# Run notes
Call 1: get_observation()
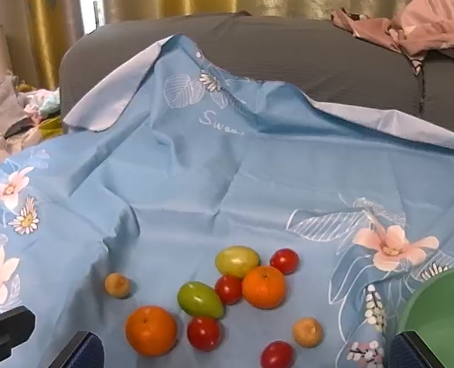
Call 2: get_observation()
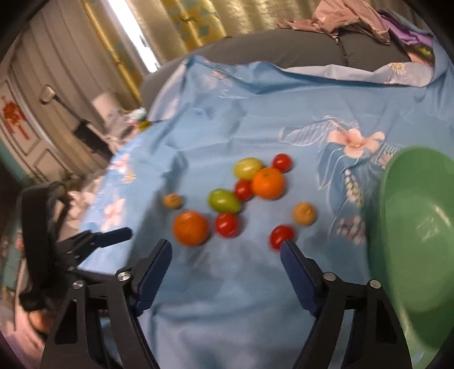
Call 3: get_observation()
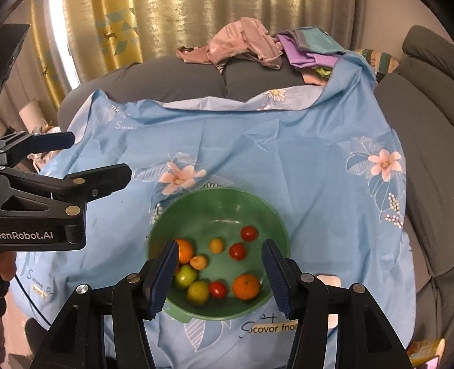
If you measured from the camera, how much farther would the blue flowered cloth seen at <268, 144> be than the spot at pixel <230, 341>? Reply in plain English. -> The blue flowered cloth seen at <268, 144> is farther by 11.3 inches.
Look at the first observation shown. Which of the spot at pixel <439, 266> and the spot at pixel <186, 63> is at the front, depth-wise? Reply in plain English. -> The spot at pixel <439, 266>, by the look of it.
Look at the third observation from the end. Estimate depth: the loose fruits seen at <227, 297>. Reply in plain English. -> 12.3 inches or so.
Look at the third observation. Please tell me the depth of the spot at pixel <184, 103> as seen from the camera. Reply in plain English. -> Close to 22.5 inches.
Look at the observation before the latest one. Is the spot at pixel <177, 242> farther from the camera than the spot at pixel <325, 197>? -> Yep
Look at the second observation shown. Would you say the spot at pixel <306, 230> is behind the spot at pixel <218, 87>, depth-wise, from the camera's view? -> Nope
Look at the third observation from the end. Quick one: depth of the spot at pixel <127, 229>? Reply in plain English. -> About 15.4 inches from the camera.
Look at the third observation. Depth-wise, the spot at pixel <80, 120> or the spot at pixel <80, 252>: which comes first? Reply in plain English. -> The spot at pixel <80, 252> is nearer the lens.
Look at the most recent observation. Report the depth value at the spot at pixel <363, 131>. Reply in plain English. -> The depth is 18.0 inches.
